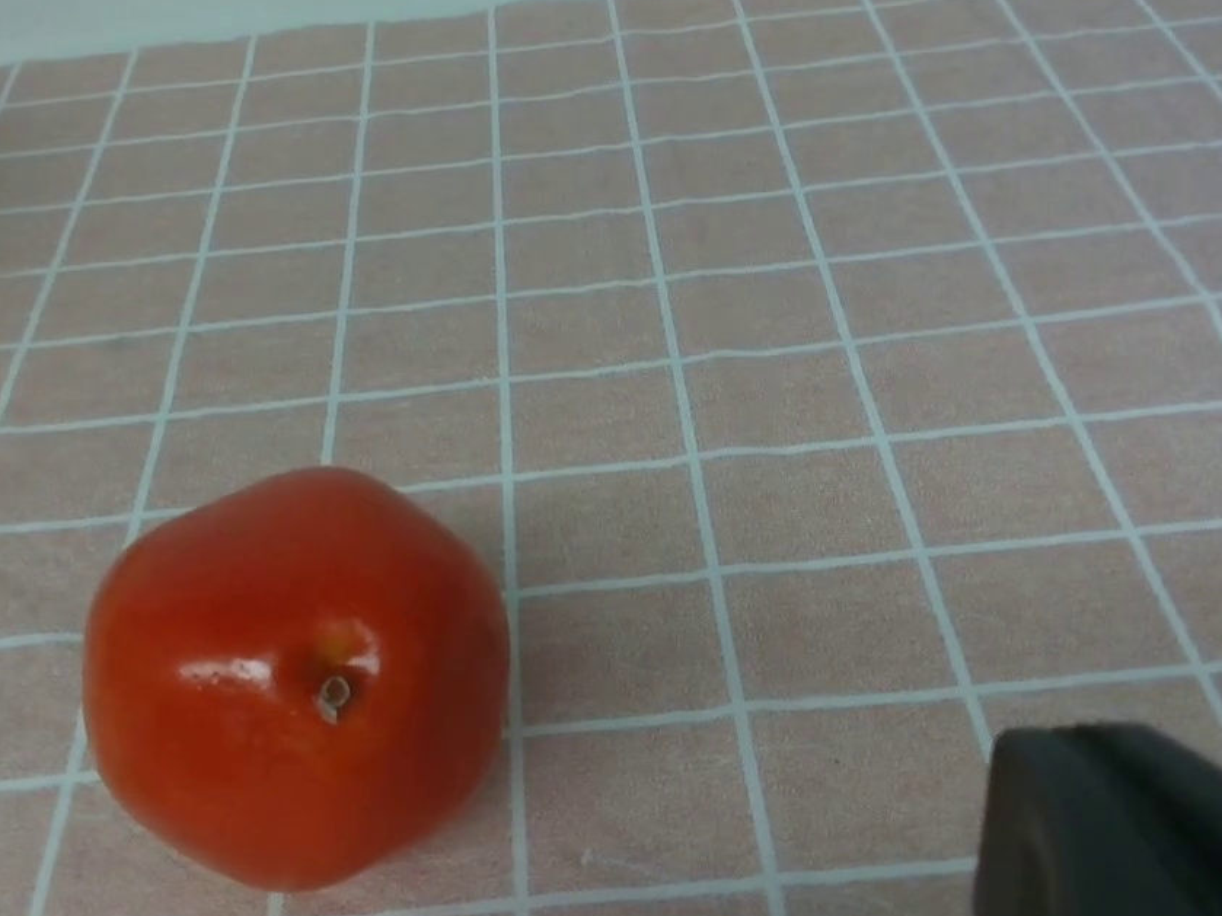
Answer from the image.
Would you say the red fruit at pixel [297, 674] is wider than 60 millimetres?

Yes.

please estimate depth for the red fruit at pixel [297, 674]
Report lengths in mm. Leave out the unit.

216

